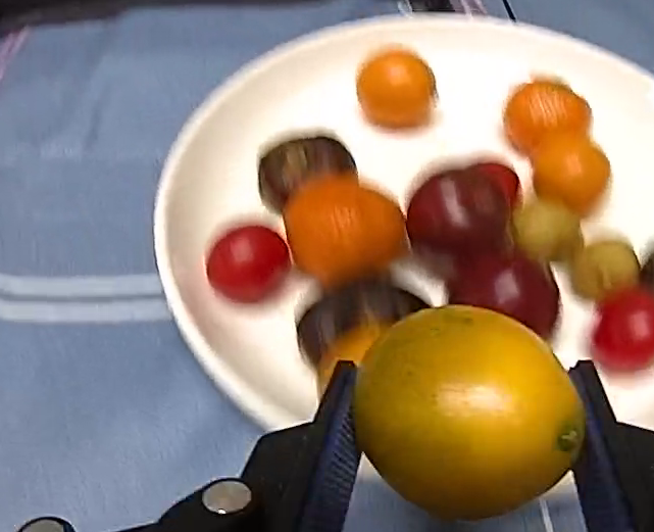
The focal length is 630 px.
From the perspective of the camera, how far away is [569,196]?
24.2 centimetres

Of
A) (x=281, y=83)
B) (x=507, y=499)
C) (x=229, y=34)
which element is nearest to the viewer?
(x=507, y=499)

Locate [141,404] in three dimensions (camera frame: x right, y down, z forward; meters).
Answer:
(-0.071, 0.051, 0.224)

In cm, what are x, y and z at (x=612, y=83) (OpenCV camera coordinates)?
(14.7, -9.6, 29.3)

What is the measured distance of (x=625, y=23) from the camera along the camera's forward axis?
0.384 metres

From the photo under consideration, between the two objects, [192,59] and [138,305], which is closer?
[138,305]

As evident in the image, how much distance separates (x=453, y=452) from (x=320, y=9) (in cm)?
36.5

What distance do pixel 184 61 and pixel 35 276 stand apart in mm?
167

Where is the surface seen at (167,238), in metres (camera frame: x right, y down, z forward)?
(-0.059, -0.009, 0.228)

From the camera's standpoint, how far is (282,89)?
300 millimetres

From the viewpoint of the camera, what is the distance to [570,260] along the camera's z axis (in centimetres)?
22.8

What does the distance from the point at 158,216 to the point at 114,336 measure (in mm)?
52

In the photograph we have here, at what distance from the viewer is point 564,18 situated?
0.389m

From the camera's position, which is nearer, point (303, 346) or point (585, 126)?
point (303, 346)

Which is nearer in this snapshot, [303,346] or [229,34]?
[303,346]

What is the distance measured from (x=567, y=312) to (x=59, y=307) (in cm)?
21.0

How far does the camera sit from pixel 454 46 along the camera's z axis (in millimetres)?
319

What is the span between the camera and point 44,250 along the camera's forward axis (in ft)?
0.892

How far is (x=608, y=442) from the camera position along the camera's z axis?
0.088m

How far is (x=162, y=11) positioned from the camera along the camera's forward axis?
395mm

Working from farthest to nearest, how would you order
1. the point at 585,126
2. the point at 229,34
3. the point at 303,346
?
the point at 229,34, the point at 585,126, the point at 303,346

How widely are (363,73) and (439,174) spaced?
94 millimetres

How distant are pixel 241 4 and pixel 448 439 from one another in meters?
0.378
